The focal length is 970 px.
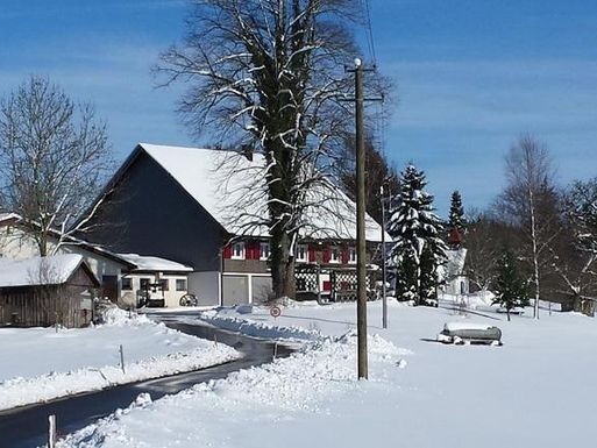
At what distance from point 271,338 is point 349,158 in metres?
11.9

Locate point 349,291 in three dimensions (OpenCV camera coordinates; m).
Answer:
(3.16, 4.17, 60.10)

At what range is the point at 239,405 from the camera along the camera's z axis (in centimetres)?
1706

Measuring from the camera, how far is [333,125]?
46534 millimetres

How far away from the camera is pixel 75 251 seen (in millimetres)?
52791

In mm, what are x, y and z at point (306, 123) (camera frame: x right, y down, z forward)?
(400, -4921, 47782)

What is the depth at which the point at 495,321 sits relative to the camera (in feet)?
161

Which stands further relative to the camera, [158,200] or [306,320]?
[158,200]

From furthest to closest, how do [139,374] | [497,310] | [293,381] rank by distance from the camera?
[497,310] > [139,374] > [293,381]

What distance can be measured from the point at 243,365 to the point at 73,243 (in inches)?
1055

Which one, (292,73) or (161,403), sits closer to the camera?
(161,403)

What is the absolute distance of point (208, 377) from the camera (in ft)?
80.4

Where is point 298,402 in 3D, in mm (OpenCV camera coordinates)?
(0, 3337, 18219)

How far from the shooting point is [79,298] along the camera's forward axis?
4155cm

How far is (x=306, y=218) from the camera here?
49376 millimetres

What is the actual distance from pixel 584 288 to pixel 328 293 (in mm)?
16345

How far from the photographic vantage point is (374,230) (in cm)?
7239

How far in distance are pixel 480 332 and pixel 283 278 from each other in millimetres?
14790

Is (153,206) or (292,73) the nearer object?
(292,73)

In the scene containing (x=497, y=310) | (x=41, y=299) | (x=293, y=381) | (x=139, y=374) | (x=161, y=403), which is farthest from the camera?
(x=497, y=310)

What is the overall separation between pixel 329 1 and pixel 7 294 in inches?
798

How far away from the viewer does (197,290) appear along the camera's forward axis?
62.4 metres

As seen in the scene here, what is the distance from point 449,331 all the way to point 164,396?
63.2ft
